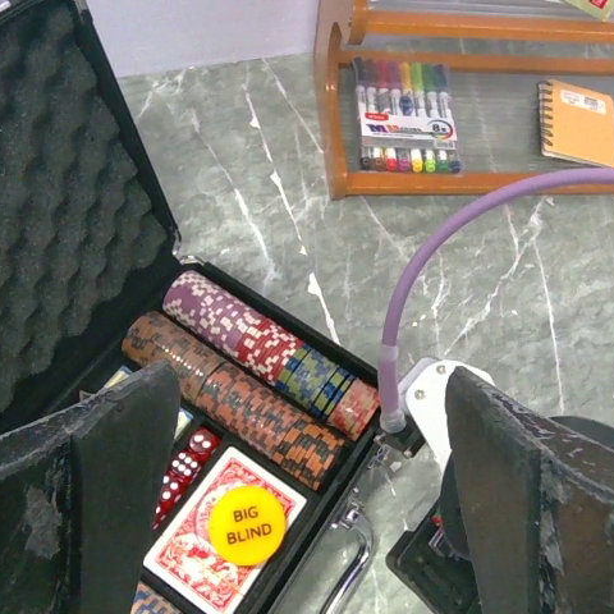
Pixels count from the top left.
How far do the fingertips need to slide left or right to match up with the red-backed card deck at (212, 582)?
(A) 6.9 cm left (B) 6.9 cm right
A
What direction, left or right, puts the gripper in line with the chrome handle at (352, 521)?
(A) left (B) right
B
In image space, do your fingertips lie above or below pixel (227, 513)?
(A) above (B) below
A
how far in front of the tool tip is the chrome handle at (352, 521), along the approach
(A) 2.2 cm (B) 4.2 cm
B
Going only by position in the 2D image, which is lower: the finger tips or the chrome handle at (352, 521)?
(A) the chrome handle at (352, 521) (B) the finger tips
A
